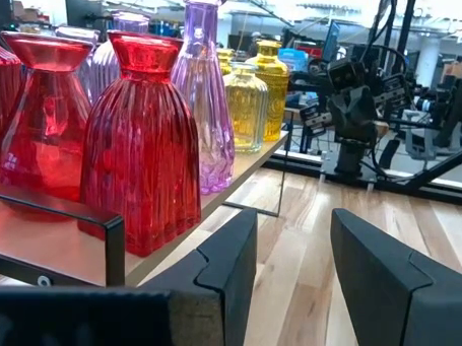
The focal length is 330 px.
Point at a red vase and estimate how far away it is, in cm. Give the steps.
Pixel: (139, 166)
Opposite edges: (140, 35), (140, 255)
Apparent span = 255 − 35 = 220 px
True span ≈ 11.2 cm
Distance from the camera = focal length × true span ÷ apparent span = 330 × 11.2 ÷ 220 = 16.8 cm
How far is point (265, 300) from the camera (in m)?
0.36
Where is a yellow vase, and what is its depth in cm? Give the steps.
Pixel: (272, 72)
Opposite edges: (261, 40), (280, 126)
Apparent span = √((280 − 261)² + (126 − 40)²) = 88 px
True span ≈ 11.2 cm
Distance from the camera = focal length × true span ÷ apparent span = 330 × 11.2 ÷ 88 = 42.0 cm
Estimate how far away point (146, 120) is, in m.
0.17
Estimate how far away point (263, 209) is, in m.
0.58
